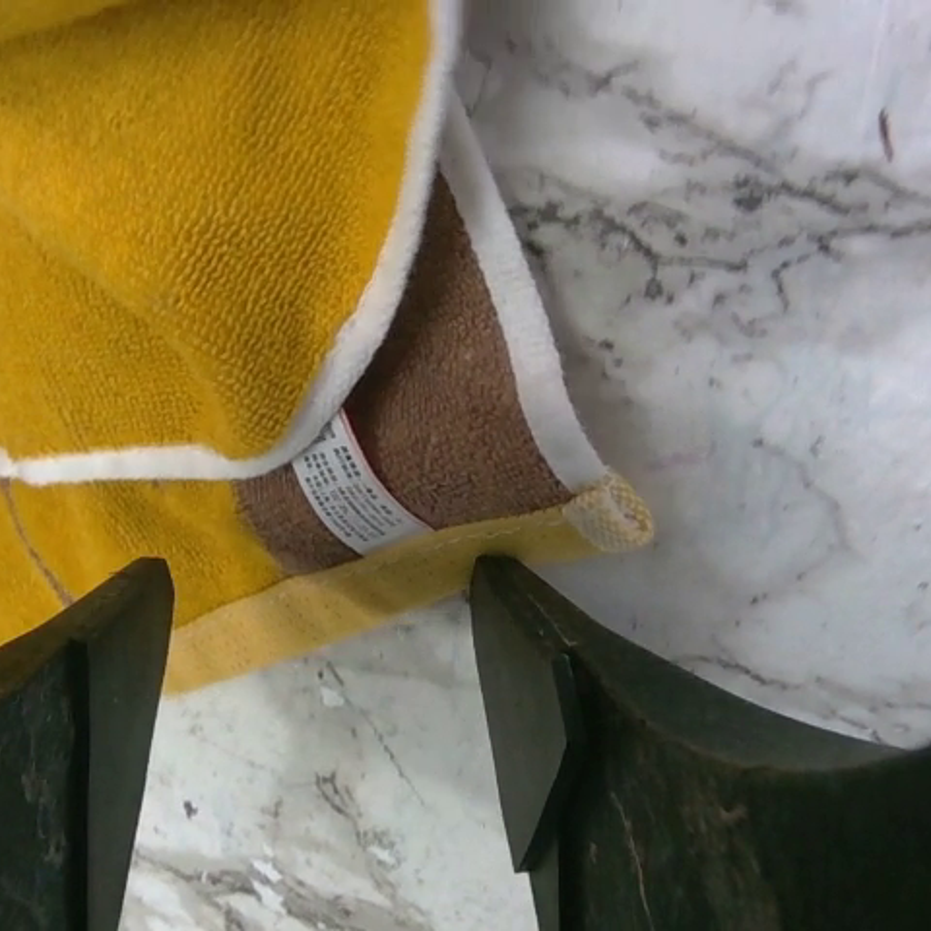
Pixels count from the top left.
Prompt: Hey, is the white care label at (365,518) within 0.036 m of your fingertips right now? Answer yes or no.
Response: yes

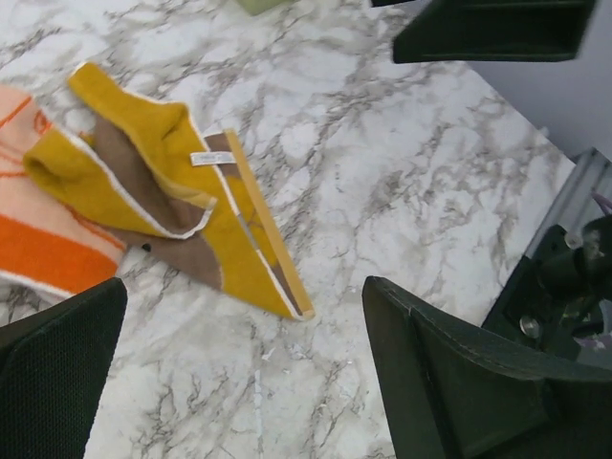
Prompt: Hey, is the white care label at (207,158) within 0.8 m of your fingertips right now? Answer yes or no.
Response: yes

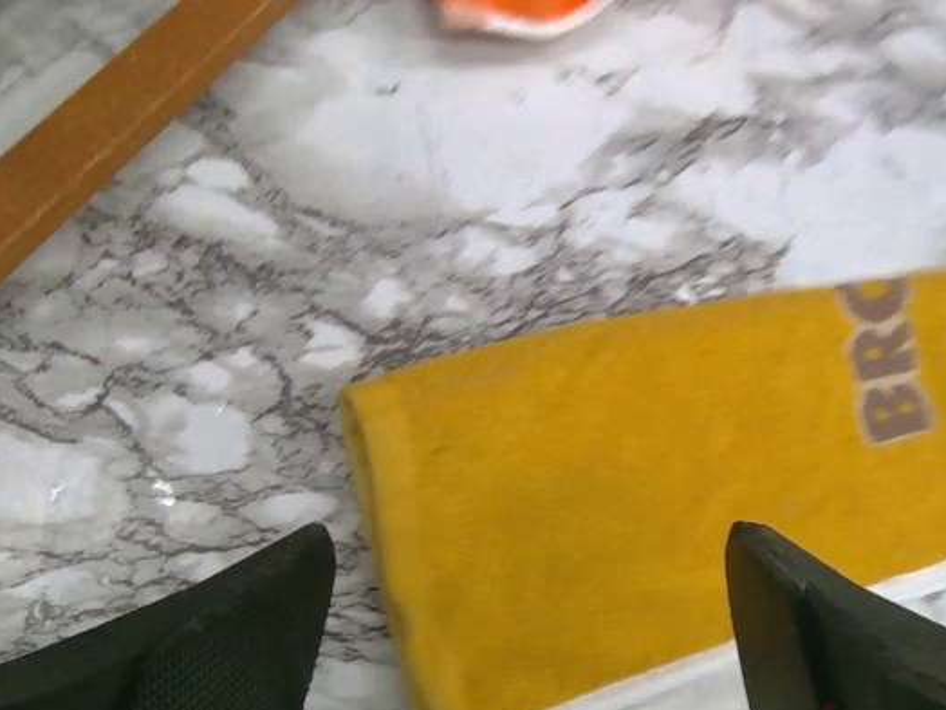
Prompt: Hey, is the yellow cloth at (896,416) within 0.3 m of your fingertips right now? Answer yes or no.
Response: yes

